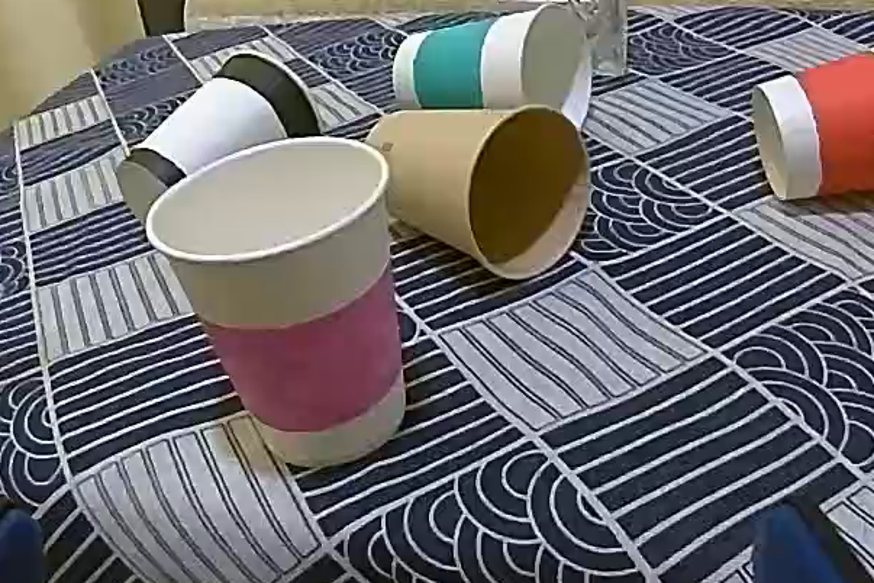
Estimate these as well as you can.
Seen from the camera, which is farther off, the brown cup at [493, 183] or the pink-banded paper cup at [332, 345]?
The brown cup

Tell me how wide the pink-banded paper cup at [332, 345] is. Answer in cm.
Roughly 6 cm

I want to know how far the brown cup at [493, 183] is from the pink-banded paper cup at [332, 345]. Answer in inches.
Roughly 5 in

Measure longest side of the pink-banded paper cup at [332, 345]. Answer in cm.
Roughly 10 cm

